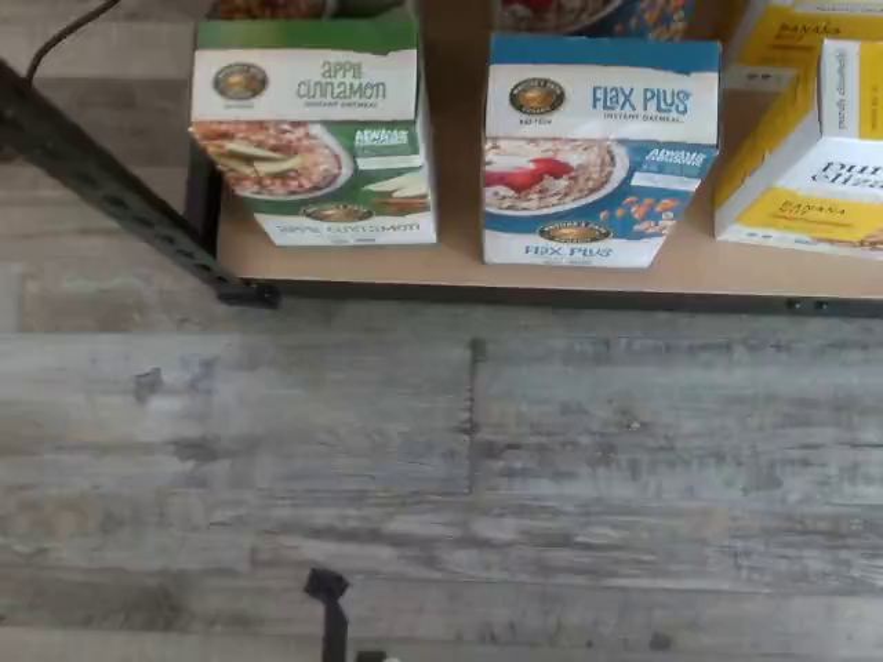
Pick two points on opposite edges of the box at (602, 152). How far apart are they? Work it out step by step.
Actual size: about 12.1 cm
Edge pixels: (484, 147), (713, 157)
Apparent size = sqrt((713 - 484)^2 + (157 - 147)^2) = 229 px
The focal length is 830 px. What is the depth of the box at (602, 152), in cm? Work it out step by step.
Depth = focal length * actual size / apparent size = 830 * 12.1 / 229 = 43.9 cm
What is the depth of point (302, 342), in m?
0.72
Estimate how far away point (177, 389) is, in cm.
71.8
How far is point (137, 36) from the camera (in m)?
0.78
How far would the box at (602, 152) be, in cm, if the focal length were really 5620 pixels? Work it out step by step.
Depth = focal length * actual size / apparent size = 5620 * 12.1 / 229 = 297.0 cm
